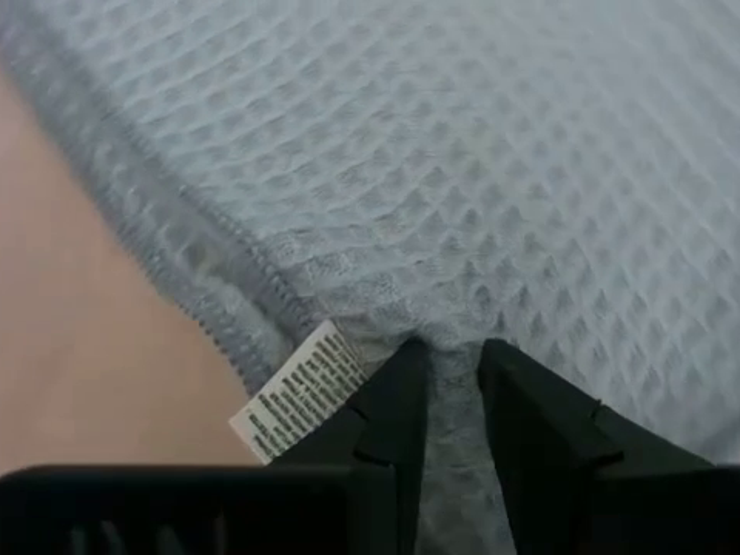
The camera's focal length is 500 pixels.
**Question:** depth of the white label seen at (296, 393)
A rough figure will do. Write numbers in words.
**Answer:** Twelve centimetres.

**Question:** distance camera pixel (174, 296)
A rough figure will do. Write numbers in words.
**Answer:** Twelve centimetres.

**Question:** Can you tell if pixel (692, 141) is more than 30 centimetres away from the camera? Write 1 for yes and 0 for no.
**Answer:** 0

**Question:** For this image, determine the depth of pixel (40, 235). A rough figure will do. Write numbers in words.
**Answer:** Twelve centimetres.

